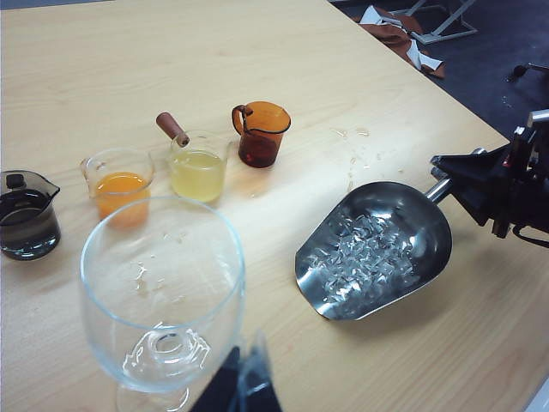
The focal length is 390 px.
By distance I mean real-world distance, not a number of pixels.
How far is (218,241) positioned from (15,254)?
0.179 meters

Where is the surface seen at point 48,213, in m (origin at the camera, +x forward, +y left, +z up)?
(0.333, 0.198, -0.005)

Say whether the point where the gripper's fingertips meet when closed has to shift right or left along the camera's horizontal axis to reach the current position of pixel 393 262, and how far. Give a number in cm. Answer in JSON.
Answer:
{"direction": "right", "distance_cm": 12.6}

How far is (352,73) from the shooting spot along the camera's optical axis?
0.688 m

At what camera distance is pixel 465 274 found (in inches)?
18.06

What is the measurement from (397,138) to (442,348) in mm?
321

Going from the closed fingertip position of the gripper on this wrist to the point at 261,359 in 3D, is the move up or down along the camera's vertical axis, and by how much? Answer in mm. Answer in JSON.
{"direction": "down", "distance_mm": 96}

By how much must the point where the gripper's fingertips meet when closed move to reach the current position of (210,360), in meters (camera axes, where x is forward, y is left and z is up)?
(0.238, 0.051, -0.093)

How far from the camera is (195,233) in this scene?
41.0 cm

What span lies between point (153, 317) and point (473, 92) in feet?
8.187

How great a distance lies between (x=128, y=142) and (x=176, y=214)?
0.120 metres

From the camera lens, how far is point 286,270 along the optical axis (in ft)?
1.333

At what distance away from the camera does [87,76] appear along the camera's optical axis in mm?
522

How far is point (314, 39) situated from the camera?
2.400 feet

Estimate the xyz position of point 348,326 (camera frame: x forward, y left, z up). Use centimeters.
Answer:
(38.2, -6.5, -11.7)

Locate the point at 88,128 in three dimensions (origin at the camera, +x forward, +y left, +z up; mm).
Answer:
(466, 230, 94)

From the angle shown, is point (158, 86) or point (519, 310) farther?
point (158, 86)

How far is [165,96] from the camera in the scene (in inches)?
20.98

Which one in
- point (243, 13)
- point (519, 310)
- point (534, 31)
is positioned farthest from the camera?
point (534, 31)

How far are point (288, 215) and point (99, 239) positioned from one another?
7.88 inches

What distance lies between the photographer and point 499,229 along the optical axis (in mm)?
430

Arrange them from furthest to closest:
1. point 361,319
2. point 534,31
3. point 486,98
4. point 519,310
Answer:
point 534,31, point 486,98, point 519,310, point 361,319

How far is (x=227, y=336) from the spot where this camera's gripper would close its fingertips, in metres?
0.268

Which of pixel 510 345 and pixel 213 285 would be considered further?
pixel 510 345

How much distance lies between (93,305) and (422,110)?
0.575m

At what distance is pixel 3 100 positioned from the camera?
462mm

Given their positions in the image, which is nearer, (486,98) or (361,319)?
(361,319)
